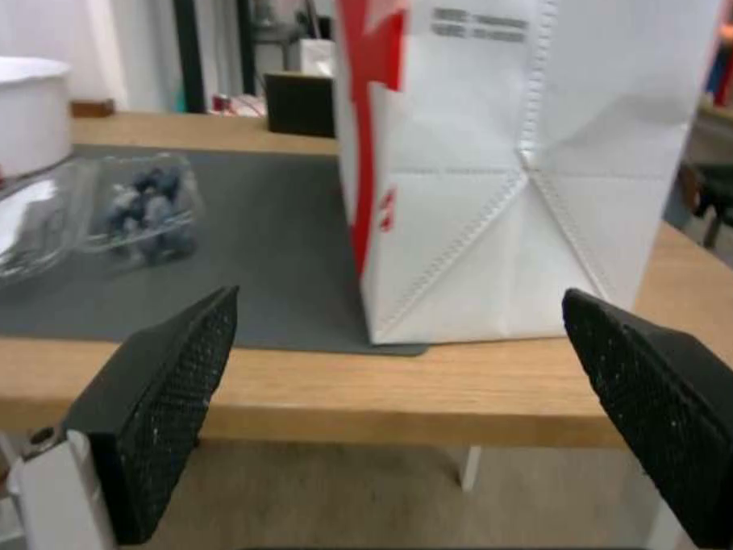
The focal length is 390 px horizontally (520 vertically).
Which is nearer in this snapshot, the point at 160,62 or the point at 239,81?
the point at 160,62

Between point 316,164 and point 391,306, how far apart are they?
0.36 meters

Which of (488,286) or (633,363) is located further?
(488,286)

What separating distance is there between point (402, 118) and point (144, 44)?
35.45 inches

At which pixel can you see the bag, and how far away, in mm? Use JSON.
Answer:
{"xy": [526, 151], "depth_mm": 246}

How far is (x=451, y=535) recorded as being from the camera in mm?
1037

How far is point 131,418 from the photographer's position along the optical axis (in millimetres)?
69

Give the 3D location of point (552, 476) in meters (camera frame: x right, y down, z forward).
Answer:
(0.571, 0.463, 1.187)

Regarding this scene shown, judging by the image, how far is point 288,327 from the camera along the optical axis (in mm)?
296

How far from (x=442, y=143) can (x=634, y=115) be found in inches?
4.76

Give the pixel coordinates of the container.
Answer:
(143, 206)

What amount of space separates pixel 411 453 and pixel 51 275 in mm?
1055

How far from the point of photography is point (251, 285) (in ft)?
1.11

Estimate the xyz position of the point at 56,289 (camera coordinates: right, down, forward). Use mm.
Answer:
(-257, 9, 320)

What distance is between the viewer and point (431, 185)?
24.1 centimetres

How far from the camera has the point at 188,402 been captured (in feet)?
0.29

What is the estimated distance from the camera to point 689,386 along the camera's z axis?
77 mm

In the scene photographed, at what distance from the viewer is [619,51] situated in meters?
0.23
